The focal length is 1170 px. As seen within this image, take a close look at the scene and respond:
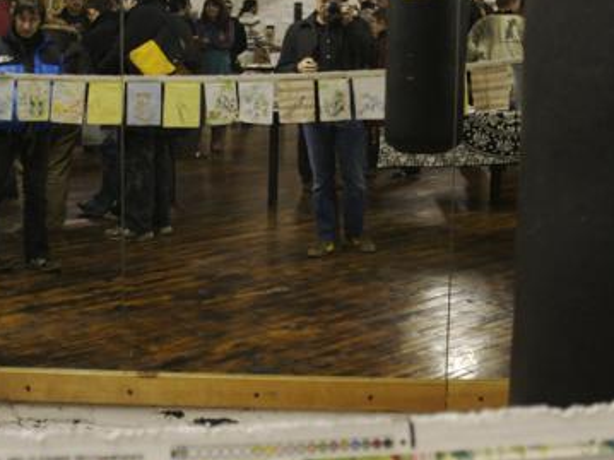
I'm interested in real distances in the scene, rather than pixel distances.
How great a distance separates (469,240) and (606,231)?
1.89 meters

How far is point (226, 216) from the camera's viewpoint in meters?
3.66

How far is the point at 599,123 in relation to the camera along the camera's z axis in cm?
170

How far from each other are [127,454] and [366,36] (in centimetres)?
239

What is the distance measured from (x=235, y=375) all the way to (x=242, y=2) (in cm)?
111

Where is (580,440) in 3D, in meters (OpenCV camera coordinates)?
(0.33, 0.25, 1.42)

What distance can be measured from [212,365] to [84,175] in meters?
0.71

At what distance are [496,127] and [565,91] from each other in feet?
5.78

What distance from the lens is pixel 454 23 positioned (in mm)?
3597

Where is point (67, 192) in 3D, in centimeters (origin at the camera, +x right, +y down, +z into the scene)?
(-75, -12, 367)

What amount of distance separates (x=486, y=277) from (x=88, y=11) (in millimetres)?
1460

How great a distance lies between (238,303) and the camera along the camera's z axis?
3702 millimetres

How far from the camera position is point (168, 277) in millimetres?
3671

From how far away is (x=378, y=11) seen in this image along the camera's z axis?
11.7 feet

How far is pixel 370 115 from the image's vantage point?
3.64 meters

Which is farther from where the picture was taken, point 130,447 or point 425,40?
point 425,40

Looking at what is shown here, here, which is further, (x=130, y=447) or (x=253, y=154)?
(x=253, y=154)

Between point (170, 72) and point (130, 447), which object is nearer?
point (130, 447)

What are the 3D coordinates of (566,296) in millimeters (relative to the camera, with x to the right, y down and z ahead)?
(396, 101, 1796)

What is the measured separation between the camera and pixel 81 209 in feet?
12.0

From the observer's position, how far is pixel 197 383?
3460 millimetres
